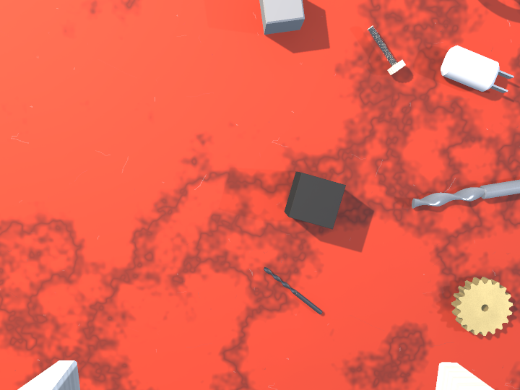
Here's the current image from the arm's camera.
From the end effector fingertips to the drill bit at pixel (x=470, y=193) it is 310 mm.
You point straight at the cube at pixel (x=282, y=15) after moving 18 mm right and 134 mm up.
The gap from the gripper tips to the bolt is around 307 mm.
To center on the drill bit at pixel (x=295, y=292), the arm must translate right.
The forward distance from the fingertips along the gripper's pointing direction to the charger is 259 mm.
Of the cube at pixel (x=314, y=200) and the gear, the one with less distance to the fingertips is the cube.
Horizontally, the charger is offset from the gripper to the right.
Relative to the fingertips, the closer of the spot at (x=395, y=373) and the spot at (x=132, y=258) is the spot at (x=132, y=258).
